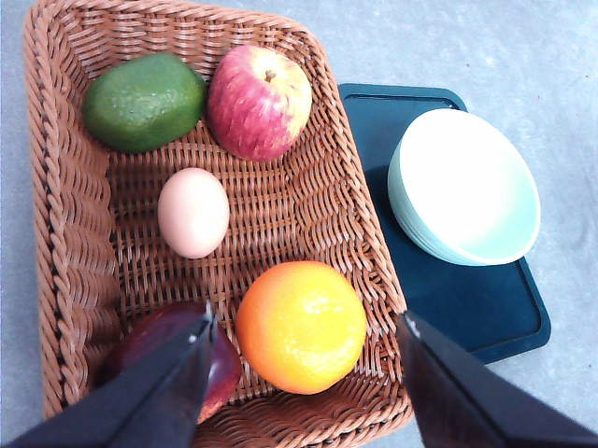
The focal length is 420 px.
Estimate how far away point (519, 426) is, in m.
0.073
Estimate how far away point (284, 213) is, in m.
0.328
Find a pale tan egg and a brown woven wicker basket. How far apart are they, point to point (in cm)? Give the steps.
Pale tan egg: pixel (193, 213), depth ≈ 25.7 cm
Brown woven wicker basket: pixel (64, 234), depth ≈ 21.4 cm
Offset in the image plane ≈ 5.4 cm
Depth offset = 25.7 - 21.4 = 4.3 cm
Total distance = sqrt(offset in the image plane^2 + depth offset^2) = sqrt(5.4^2 + 4.3^2) = 6.9 cm
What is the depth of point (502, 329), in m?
0.376
